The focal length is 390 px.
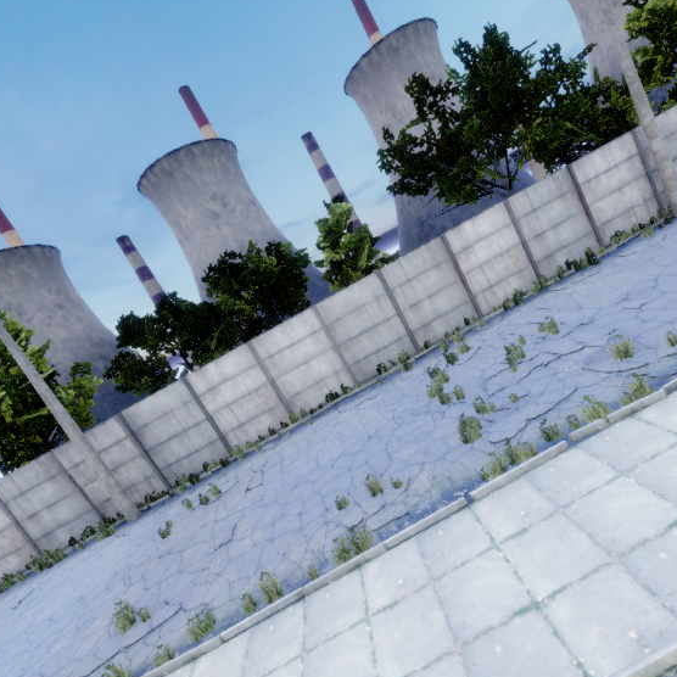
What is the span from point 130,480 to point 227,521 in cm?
769

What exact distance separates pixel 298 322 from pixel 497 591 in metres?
12.1

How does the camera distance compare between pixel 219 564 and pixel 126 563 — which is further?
pixel 126 563

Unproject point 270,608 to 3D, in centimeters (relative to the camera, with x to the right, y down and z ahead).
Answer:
(-107, 432, 622)

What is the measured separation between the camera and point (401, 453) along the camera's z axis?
890 centimetres

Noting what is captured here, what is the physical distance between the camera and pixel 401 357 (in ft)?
50.7

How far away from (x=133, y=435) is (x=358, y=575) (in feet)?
41.7

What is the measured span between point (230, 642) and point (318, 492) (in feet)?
11.5

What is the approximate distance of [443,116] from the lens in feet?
65.2

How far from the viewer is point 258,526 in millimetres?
9271

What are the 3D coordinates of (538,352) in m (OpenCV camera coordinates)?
(5.24, 0.37, 9.93)

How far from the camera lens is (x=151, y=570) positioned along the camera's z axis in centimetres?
1013

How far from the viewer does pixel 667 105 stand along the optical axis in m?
17.8

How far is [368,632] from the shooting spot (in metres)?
5.00

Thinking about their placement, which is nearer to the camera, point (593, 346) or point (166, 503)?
point (593, 346)

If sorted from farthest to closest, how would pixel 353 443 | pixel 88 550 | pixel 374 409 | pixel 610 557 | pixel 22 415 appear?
pixel 22 415 > pixel 88 550 > pixel 374 409 > pixel 353 443 > pixel 610 557

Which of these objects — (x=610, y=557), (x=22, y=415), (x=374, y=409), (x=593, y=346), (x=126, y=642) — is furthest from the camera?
(x=22, y=415)

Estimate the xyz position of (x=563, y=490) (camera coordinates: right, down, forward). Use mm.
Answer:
(3240, 2187, 5432)

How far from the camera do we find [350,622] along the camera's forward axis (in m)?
5.30

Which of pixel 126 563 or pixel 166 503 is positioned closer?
pixel 126 563

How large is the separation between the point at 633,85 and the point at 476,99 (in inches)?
254

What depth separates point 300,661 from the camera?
203 inches

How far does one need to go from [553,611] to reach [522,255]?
14.2 metres
